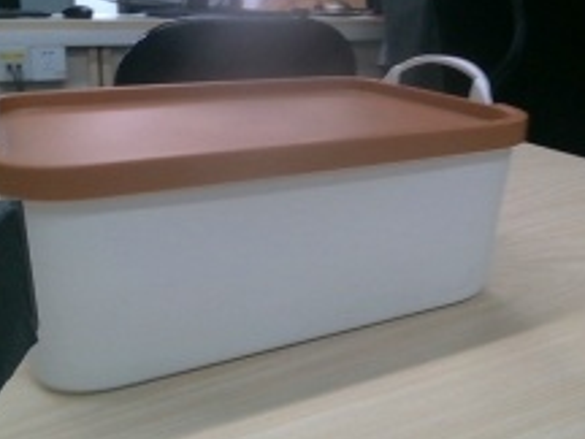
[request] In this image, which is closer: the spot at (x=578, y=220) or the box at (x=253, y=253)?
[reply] The box at (x=253, y=253).
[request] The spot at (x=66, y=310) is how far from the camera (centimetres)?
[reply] 22.0 cm.
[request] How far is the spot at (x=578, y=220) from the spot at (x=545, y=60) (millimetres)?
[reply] 1229 mm.
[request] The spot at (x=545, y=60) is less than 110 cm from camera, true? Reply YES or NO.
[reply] NO.
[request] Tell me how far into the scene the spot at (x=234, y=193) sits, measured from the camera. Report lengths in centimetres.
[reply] 22.8 cm.
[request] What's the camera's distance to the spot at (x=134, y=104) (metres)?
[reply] 0.358 m.
